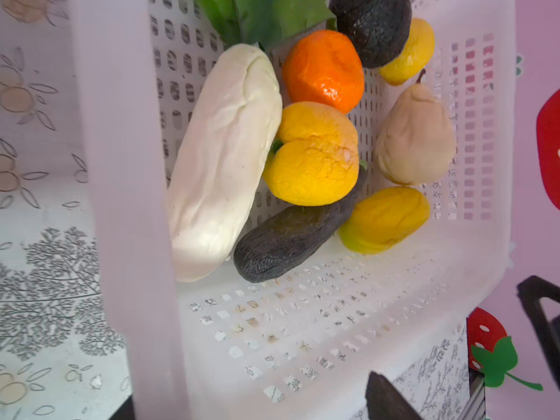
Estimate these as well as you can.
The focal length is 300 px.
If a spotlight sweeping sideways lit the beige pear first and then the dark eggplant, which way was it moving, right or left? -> left
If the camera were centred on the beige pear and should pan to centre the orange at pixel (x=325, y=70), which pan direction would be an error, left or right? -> right
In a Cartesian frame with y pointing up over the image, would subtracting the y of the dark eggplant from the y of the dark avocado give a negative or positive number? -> positive
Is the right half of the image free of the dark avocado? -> no
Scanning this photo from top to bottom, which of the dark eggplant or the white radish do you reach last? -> the dark eggplant
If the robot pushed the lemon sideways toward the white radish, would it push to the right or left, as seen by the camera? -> left
